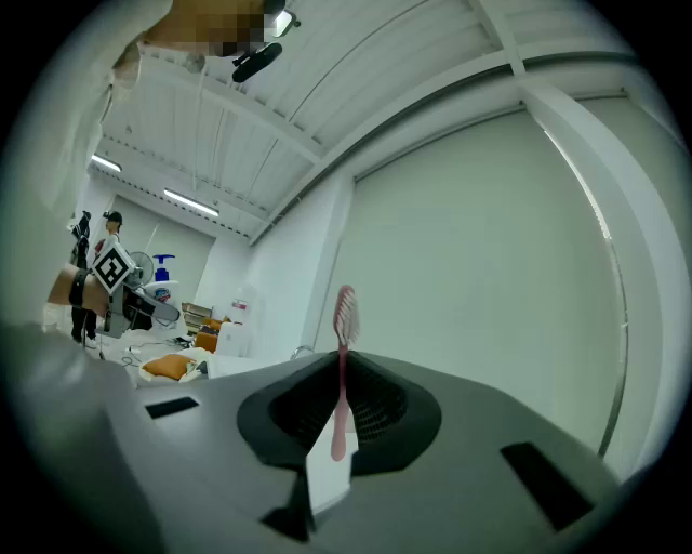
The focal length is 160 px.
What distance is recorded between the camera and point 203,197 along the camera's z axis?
2422 mm

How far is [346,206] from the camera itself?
1.371m

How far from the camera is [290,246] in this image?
5.619 ft

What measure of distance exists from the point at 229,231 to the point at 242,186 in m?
2.067

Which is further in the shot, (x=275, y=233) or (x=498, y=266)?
(x=275, y=233)

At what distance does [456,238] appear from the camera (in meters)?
0.649

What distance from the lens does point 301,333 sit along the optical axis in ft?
3.325

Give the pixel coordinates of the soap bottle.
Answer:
(162,271)

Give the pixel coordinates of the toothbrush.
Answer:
[342, 368]

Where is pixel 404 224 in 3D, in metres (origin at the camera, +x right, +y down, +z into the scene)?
(0.339, -0.292, 0.896)

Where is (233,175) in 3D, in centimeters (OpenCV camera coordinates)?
(-168.4, -147.3, 192.8)

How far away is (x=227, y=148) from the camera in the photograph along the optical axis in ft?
4.812

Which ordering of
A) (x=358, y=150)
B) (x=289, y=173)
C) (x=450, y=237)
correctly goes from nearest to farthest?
(x=450, y=237) → (x=358, y=150) → (x=289, y=173)

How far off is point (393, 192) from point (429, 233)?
48.4 cm

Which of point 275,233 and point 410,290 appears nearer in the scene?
point 410,290

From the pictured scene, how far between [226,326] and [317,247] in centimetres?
140.9

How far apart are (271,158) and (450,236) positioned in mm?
2087

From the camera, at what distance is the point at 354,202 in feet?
4.507

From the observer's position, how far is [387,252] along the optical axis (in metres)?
0.921
